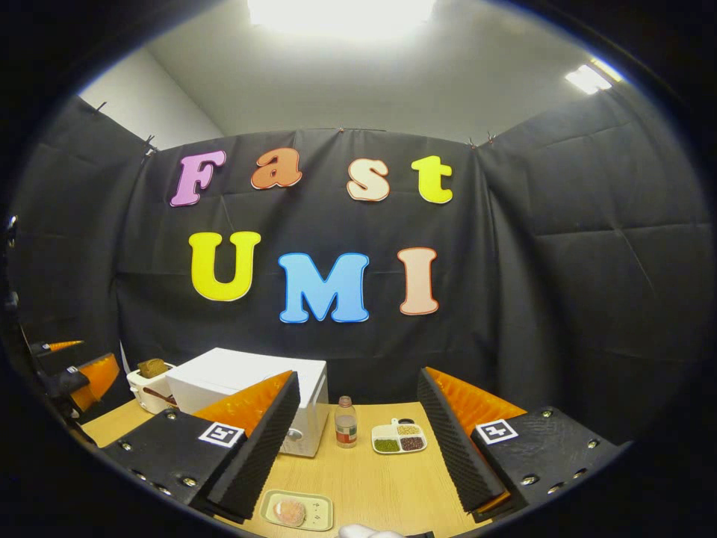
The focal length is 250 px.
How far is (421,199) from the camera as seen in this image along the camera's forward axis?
3.060 feet

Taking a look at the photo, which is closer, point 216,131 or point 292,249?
point 292,249

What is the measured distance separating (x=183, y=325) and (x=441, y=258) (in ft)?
3.70

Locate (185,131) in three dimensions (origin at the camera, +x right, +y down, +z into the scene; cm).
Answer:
(-169.8, -155.7, 149.4)

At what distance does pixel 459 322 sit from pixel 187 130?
286.4 centimetres

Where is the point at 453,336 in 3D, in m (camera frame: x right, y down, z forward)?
(0.382, 0.305, 0.867)

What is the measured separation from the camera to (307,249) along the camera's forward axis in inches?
34.54

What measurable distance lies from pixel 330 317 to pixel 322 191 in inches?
22.04

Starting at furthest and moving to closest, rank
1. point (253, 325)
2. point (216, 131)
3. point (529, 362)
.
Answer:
1. point (216, 131)
2. point (253, 325)
3. point (529, 362)

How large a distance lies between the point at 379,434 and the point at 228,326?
2.325 ft

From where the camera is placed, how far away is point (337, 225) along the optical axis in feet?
2.94

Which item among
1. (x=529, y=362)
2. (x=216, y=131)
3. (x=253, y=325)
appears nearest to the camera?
(x=529, y=362)

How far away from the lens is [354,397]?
32.25 inches

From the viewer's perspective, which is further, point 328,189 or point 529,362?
point 328,189

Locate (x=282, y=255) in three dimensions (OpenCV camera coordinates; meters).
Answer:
(-0.285, -0.057, 0.868)

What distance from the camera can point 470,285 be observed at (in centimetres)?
89.1

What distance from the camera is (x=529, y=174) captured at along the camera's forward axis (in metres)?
0.65

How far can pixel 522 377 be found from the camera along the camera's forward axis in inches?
23.22

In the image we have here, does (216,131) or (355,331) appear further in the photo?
(216,131)

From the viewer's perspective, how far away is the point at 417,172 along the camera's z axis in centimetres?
95.6

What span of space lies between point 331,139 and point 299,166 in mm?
218

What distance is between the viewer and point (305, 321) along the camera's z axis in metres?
0.85

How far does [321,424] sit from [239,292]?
0.61 meters
